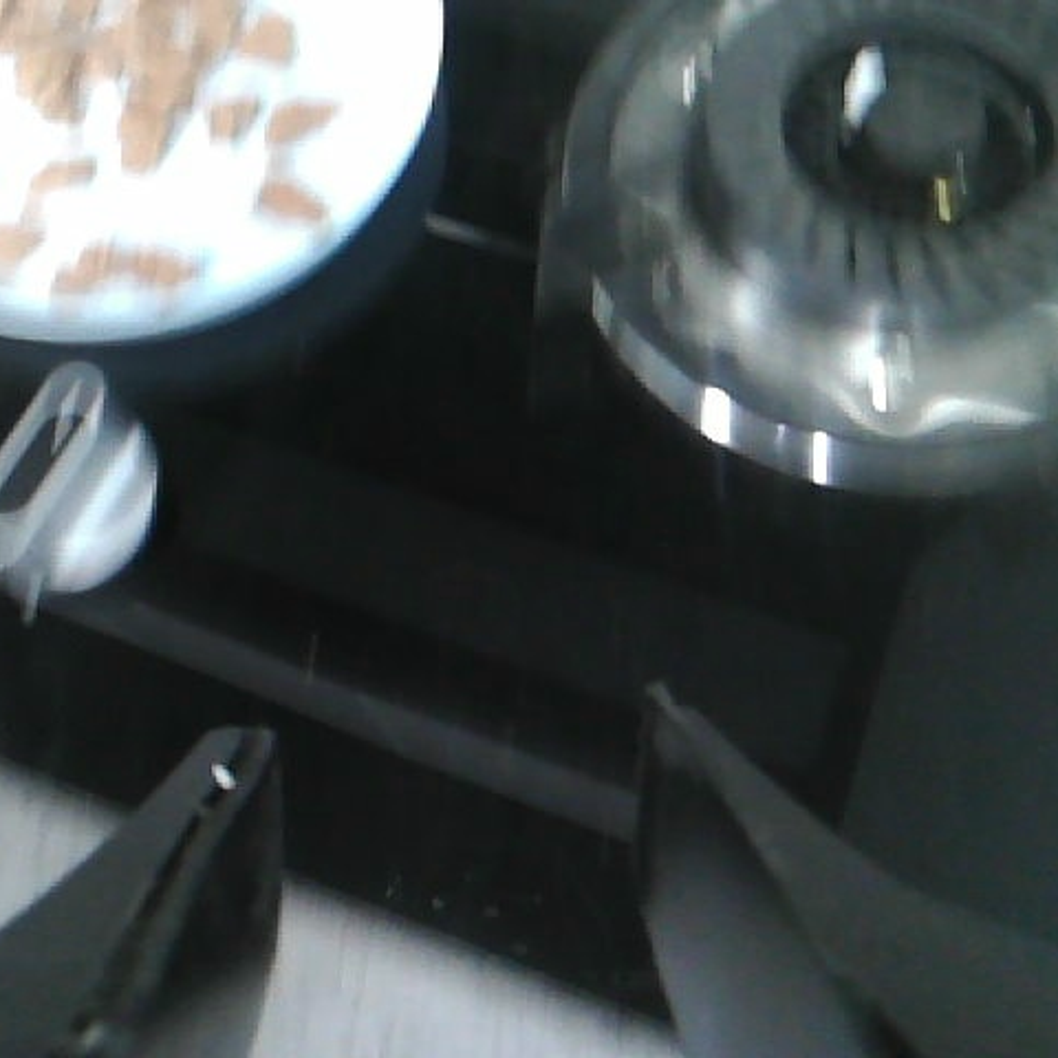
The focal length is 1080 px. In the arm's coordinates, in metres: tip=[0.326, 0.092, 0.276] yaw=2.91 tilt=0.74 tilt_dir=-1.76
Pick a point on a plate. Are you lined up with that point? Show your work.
Plate: pixel (366, 54)
Going straight down, the gripper lands at: (486, 879)
Error right in the picture ≈ -0.027 m
Error up in the picture ≈ 0.237 m
Picture right, in the arm's axes = (cos(yaw), sin(yaw)) = (cos(2.91), sin(2.91)) = (-0.973, 0.230)
Picture up, in the arm's axes = (-sin(yaw), cos(yaw)) = (-0.230, -0.973)
Move = error right × picture right + error up × picture up = -0.027 × (-0.973, 0.230) + 0.237 × (-0.230, -0.973) = (-0.028, -0.237) m
Target = tip + move = (0.326, 0.092) + (-0.028, -0.237) = (0.298, -0.145) m
Distance to move = √((-0.028)² + (-0.237)²) = 0.239 m
Lined up (within 0.02 m)? 0.239 ≥ 0.02, so no
